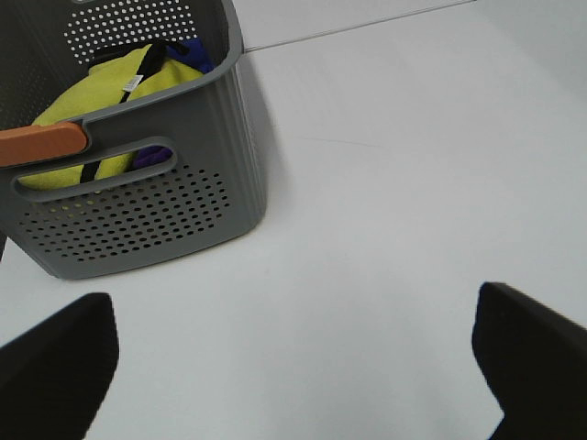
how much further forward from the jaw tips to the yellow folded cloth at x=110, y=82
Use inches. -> 15.2 in
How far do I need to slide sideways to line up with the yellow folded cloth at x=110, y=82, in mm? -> left: 182 mm
